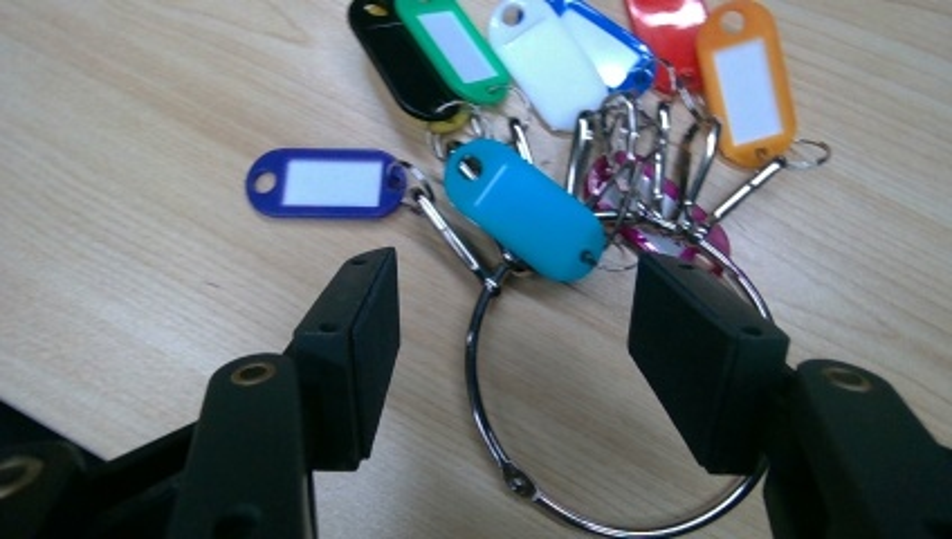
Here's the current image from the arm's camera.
Does the blue tag at <501, 192> surpass 0.05 meters in width? Answer: No
Need the blue tag at <501, 192>'s length. Tell me briefly. Answer: Around 0.048 meters, longest side.
